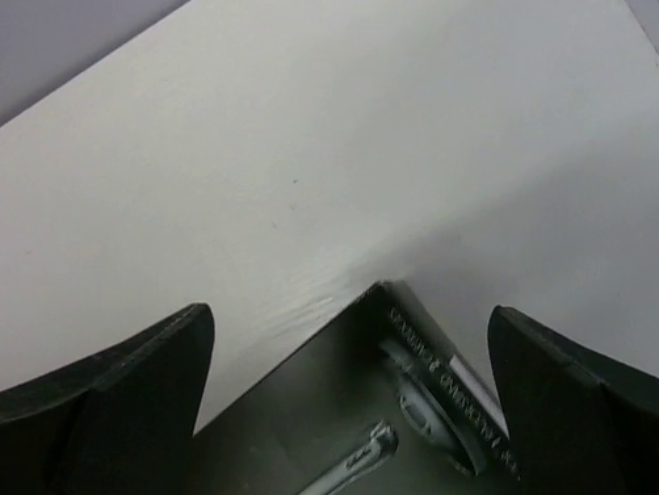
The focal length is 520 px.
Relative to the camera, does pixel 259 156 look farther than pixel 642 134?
Yes

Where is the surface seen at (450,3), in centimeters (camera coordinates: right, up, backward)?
(5.9, 11.9, -24.8)

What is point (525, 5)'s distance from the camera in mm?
238

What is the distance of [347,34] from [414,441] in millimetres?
195

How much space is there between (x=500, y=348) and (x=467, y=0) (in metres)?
0.185

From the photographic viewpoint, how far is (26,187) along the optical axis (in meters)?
0.311

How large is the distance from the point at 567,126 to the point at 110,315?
0.256 meters

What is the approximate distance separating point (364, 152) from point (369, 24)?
0.066m

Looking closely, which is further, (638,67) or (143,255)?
(143,255)

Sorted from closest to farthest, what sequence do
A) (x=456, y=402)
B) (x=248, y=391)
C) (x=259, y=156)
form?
(x=456, y=402), (x=248, y=391), (x=259, y=156)

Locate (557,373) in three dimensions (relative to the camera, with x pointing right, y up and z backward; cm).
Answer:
(4.3, -2.4, -9.5)

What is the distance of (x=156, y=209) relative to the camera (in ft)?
0.940

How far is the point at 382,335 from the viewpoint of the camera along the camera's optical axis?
0.196m

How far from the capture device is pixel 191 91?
0.284m

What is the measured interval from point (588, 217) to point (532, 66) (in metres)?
0.075

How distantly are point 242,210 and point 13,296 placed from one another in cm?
15.3

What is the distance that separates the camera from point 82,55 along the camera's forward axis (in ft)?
0.994

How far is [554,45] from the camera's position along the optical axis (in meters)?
0.234

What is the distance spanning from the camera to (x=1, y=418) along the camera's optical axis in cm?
6.7

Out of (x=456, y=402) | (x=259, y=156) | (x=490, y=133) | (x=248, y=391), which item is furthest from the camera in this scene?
(x=259, y=156)

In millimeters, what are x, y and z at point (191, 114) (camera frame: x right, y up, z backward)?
(-75, 72, -283)

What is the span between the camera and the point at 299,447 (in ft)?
0.662

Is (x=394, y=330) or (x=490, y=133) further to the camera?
(x=490, y=133)
